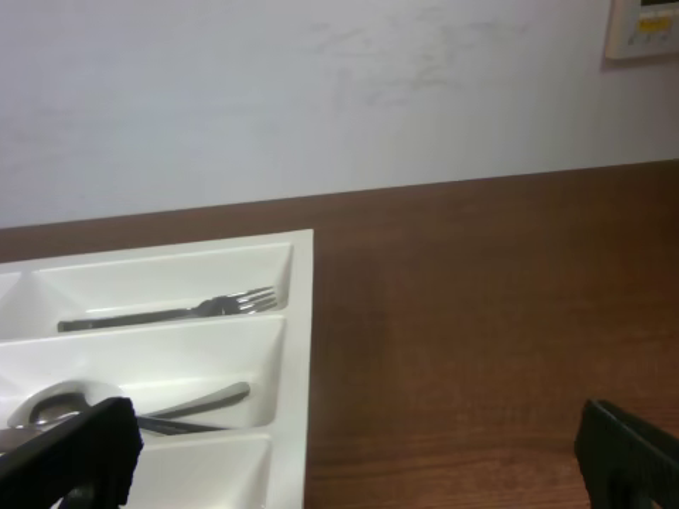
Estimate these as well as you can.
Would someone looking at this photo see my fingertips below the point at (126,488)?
no
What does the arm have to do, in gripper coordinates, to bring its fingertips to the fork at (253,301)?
left 3.7 inches, then down 5.7 inches, then forward 11.6 inches
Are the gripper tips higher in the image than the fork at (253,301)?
no
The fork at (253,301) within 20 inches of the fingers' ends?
yes
